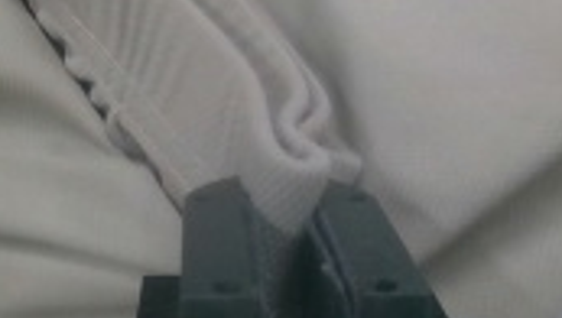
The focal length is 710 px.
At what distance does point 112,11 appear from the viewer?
123mm

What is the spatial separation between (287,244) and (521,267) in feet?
0.108

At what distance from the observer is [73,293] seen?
101 mm

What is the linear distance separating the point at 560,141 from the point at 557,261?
1.7cm

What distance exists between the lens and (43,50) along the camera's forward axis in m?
0.129

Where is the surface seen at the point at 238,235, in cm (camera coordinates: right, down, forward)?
(-0.5, 0.9, 8.4)

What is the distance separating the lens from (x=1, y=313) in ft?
0.333

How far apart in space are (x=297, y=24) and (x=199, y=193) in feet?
0.151

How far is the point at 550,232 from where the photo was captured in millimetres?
102

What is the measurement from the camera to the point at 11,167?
116mm

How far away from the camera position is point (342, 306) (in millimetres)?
75

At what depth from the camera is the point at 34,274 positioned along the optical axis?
10.2 cm

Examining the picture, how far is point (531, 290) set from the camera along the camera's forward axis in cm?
10.0

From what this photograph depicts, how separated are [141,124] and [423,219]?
0.152 ft

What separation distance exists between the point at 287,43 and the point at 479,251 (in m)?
0.044

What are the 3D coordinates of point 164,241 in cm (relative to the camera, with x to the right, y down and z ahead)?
(-1.7, 1.2, 10.2)

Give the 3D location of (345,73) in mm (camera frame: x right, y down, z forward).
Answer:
(10, -14, 118)
